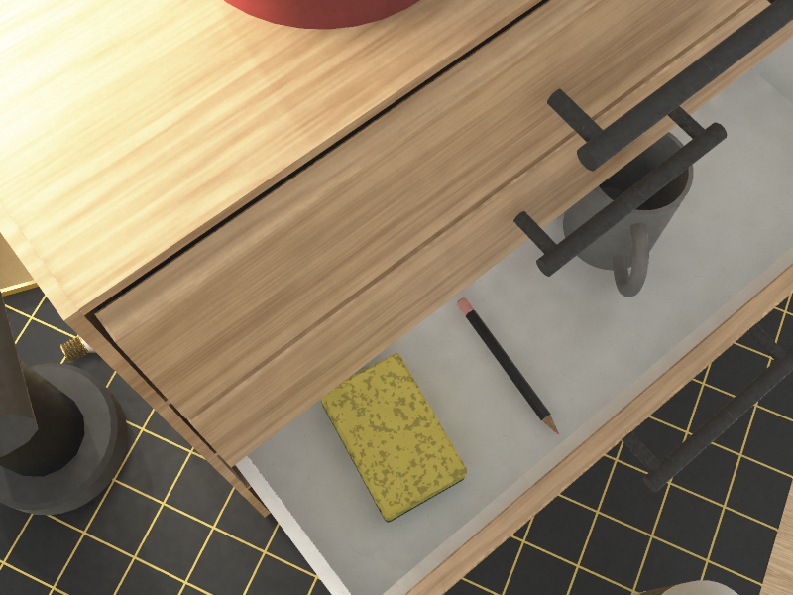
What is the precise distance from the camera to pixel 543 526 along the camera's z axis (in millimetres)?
687

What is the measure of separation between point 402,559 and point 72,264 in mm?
351

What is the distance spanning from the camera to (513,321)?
62.0 cm

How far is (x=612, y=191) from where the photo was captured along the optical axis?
65.2cm

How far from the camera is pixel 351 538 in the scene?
1.861ft

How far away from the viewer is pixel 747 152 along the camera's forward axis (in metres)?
0.669

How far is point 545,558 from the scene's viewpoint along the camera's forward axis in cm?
67.8

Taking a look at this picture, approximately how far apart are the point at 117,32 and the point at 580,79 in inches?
7.28

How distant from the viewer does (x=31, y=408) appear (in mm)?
526

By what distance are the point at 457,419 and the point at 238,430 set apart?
201 millimetres

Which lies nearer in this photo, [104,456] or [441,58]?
[441,58]

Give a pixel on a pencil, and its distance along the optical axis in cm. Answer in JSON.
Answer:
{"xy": [507, 363], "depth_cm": 60.1}

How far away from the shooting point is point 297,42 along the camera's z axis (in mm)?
308

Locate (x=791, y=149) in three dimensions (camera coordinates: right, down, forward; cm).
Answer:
(29.6, -11.1, 67.0)

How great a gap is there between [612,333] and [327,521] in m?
0.231

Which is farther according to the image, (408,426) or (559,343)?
(559,343)

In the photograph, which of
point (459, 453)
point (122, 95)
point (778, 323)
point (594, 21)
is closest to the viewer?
point (122, 95)

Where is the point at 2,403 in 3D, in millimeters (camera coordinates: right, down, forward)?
(-220, 59, 500)
